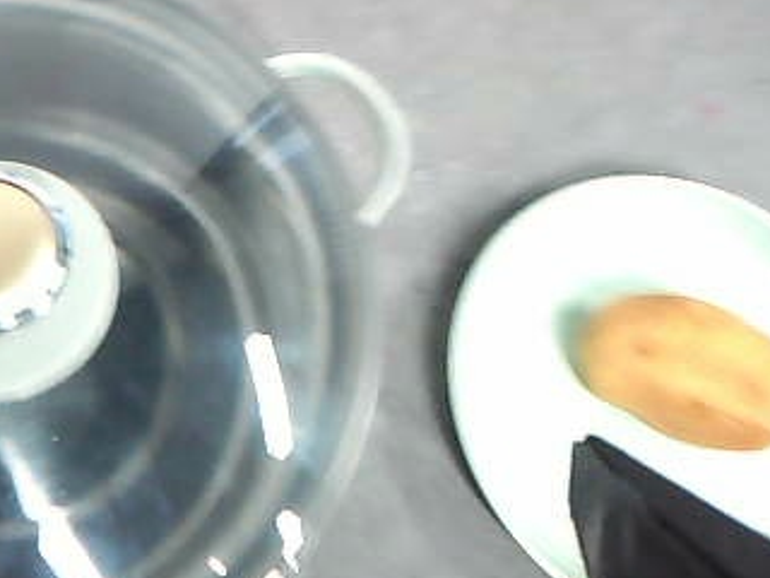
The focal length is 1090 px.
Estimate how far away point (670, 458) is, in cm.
49.6
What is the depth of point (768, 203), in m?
0.55
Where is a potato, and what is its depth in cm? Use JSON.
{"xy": [672, 360], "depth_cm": 45.8}
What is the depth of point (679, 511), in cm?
10.7
